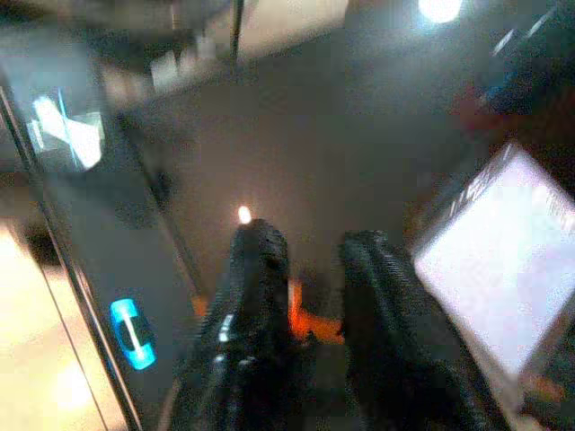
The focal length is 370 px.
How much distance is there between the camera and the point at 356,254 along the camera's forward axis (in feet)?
0.266

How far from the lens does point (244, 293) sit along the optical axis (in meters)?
0.069

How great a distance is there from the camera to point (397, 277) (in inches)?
2.79

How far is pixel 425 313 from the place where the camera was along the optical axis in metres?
0.065

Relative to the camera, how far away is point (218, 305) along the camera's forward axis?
0.067 m

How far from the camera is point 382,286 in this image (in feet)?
0.228

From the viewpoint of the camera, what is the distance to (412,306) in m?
0.065

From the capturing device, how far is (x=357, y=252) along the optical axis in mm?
81
